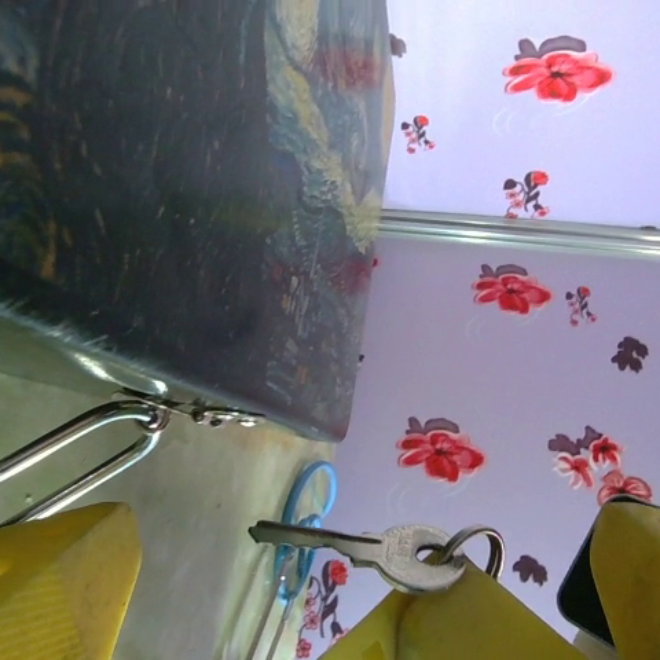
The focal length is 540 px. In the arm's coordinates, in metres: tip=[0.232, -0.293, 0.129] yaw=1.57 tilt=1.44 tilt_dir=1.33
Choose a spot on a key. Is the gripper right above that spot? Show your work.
Key: at (406, 574)
Where the gripper would land: (208, 476)
Error right in the image ≈ -0.013 m (measured parallel to the ground, though from here the point appears right of the landing spot)
Error up in the image ≈ 0.002 m
Image right, in the arm's axes = (cos(yaw), sin(yaw)) = (cos(1.57), sin(1.57)) = (0.001, 1.000)
Image up, in the arm's axes = (-sin(yaw), cos(yaw)) = (-1.000, 0.001)
Move = error right · image right + error up · image up = -0.013 · (0.001, 1.000) + 0.002 · (-1.000, 0.001) = (-0.002, -0.013) m
New position = tip + move = (0.232, -0.293) + (-0.002, -0.013) = (0.230, -0.306) m
Length of the move = √((-0.002)² + (-0.013)²) = 0.013 m
Lined up (within 0.02 m)? 0.013 < 0.02, so yes
